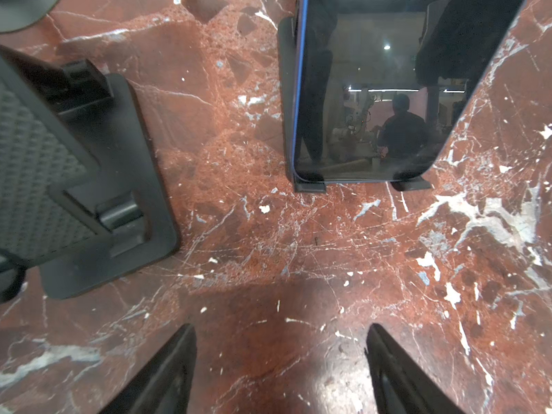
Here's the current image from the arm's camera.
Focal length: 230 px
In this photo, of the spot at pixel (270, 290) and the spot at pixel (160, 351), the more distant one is the spot at pixel (270, 290).
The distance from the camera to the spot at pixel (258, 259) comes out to 139 millimeters.
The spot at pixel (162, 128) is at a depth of 153 millimeters.
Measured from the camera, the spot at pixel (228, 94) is 160 millimeters away.
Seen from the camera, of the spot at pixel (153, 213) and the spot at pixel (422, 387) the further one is the spot at pixel (153, 213).
